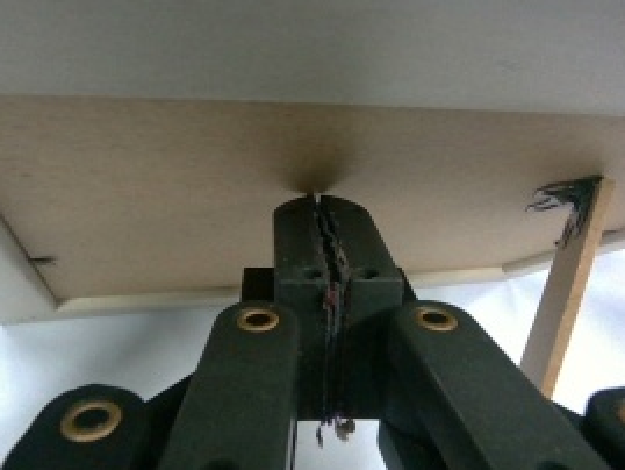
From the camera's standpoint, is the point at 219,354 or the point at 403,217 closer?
the point at 219,354

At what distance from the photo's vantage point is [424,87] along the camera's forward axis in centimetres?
6.2

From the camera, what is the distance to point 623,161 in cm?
13.5

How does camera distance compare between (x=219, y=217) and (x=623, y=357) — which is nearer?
(x=219, y=217)

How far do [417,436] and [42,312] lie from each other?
0.540 ft

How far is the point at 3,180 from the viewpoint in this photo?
8.1 cm

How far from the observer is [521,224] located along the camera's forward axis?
198 millimetres

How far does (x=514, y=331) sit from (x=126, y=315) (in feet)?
0.621

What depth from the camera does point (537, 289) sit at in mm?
286

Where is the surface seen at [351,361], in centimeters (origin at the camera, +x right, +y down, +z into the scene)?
(0.6, 2.0, 8.3)

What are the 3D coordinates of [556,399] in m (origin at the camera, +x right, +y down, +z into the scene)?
(0.113, 0.077, 0.247)

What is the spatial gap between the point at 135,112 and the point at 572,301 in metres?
0.139

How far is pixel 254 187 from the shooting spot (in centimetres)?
10.2

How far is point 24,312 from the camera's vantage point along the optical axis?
0.181 meters

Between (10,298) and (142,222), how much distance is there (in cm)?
7.9

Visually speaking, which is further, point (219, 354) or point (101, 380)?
point (101, 380)

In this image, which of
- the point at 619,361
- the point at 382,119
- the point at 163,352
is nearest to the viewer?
the point at 382,119

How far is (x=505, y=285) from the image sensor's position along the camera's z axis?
0.282 meters

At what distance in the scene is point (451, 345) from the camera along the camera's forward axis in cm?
6.9

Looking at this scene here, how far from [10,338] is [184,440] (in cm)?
17.5

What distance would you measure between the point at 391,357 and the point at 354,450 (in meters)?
0.146

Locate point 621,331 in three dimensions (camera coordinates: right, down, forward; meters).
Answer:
(0.165, 0.052, 0.286)

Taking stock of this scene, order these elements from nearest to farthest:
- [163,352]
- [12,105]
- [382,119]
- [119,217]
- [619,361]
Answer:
[12,105]
[382,119]
[119,217]
[163,352]
[619,361]
